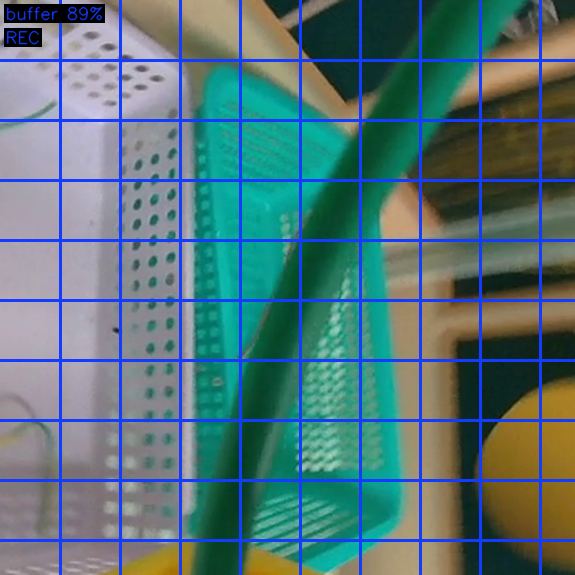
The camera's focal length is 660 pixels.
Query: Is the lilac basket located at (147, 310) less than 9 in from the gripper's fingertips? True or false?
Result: false
